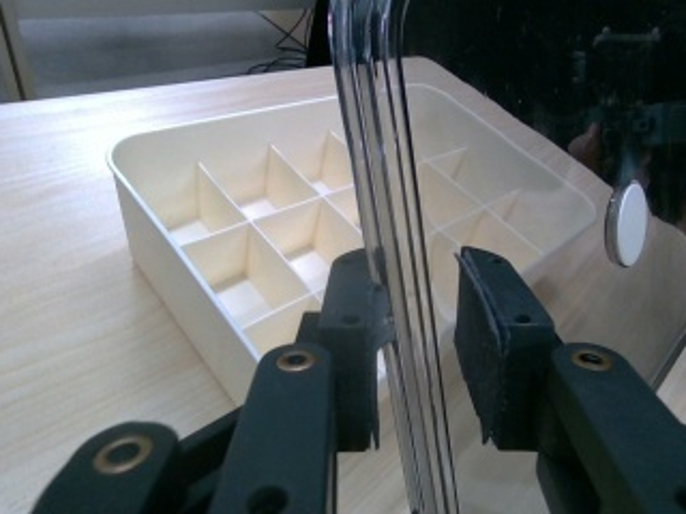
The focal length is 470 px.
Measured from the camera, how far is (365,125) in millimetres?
83

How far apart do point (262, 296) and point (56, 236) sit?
0.444ft

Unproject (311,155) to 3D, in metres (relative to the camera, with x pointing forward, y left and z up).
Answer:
(0.379, 0.025, 0.082)

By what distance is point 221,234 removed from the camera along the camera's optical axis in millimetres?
275

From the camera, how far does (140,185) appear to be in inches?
11.50

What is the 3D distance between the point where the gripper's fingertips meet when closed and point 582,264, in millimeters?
131

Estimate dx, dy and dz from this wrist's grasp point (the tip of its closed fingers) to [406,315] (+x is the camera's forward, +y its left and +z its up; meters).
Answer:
(-0.022, 0.005, -0.004)

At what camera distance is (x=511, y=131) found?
6.87 inches

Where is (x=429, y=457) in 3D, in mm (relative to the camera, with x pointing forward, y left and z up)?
(101, -19, -44)

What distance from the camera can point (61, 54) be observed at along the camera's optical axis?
1463 mm

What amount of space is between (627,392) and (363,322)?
40 mm

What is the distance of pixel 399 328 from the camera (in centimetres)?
9.1

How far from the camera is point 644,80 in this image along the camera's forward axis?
232 millimetres

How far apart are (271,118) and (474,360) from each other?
10.94 inches

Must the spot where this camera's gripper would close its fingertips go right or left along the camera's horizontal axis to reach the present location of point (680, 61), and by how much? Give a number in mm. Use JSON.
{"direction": "right", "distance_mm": 178}

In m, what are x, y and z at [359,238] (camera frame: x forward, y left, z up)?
(0.304, -0.011, 0.012)

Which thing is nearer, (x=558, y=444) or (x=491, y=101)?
(x=558, y=444)

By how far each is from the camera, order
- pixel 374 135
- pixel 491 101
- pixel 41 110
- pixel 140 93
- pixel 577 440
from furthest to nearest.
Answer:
1. pixel 140 93
2. pixel 41 110
3. pixel 491 101
4. pixel 374 135
5. pixel 577 440

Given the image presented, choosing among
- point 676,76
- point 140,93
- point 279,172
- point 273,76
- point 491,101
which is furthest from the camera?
point 273,76

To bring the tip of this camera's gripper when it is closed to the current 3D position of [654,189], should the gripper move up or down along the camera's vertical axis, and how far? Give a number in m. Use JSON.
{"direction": "up", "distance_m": 0.045}

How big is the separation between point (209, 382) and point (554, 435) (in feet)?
0.734

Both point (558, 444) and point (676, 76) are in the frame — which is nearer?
point (558, 444)

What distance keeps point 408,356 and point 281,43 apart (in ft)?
6.348

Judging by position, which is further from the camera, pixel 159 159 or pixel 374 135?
pixel 159 159

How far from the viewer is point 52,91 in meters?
1.366

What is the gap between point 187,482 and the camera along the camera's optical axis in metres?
0.064

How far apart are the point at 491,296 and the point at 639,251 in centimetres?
20.2
